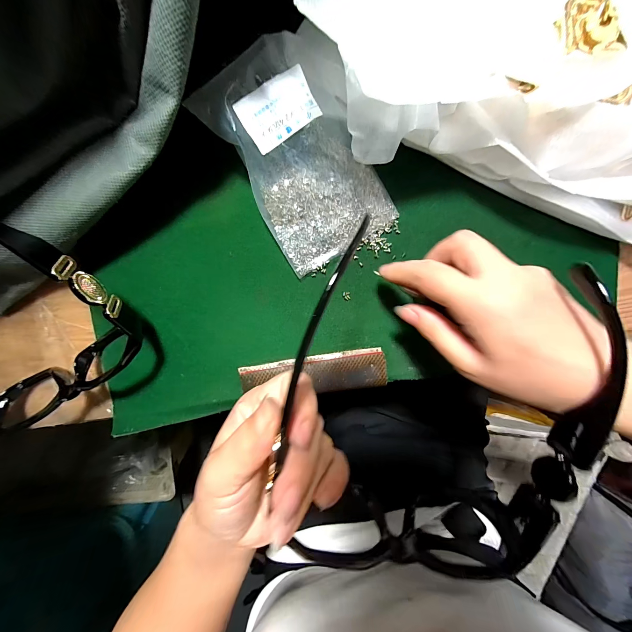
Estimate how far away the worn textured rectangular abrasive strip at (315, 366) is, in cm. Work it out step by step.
Endpoints: (240, 382), (386, 365)
Real size ≈ 12.1 cm
Size in the image = √((386 − 240)² + (382 − 365)²) = 147 px
Focal length ≈ 280 px
Depth = focal length × real size ÷ size in the image = 280 × 12.1 ÷ 147 = 23.0 cm
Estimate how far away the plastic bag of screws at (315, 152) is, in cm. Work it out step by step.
Endpoints: (245, 53), (374, 249)
Real size ≈ 16.0 cm
Size in the image = √((374 − 245)² + (249 − 53)²) = 235 px
Depth = focal length × real size ÷ size in the image = 280 × 16.0 ÷ 235 = 19.1 cm
